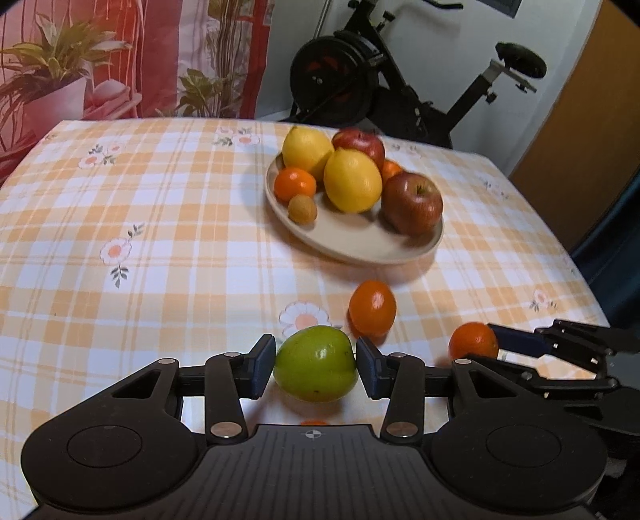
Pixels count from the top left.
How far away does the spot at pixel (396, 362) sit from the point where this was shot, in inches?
approx. 4.2 inches
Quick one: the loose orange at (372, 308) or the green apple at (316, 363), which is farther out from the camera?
the loose orange
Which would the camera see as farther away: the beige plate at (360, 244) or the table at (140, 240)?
the beige plate
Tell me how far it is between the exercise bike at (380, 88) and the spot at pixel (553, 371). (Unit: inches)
approx. 48.8 inches
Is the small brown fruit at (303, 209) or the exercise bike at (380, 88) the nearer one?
the small brown fruit
